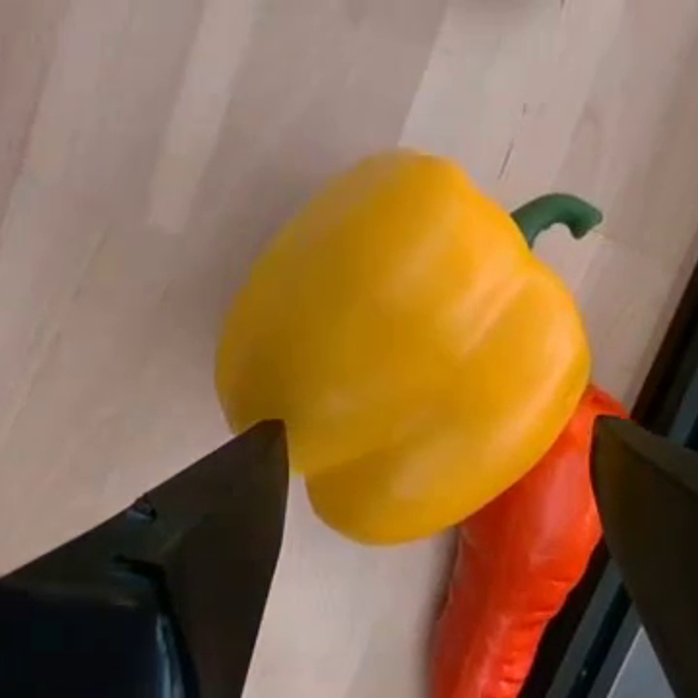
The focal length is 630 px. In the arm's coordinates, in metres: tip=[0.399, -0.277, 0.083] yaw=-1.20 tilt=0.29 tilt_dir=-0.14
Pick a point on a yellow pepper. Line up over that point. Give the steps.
Yellow pepper: pixel (402, 369)
Where the gripper would land: (415, 442)
Offset right in the image ≈ -0.003 m
Offset up in the image ≈ 0.014 m
Image right, in the arm's axes = (cos(yaw), sin(yaw)) = (cos(-1.20), sin(-1.20)) = (0.362, -0.932)
Image up, in the arm's axes = (-sin(yaw), cos(yaw)) = (0.932, 0.362)
Move = offset right · image right + offset up · image up = -0.003 · (0.362, -0.932) + 0.014 · (0.932, 0.362) = (0.012, 0.008) m
Target = tip + move = (0.399, -0.277) + (0.012, 0.008) = (0.411, -0.269) m
Length of the move = √(0.012² + 0.008²) = 0.014 m
Lined up before the move (within 0.02 m)? 0.014 < 0.02, so yes
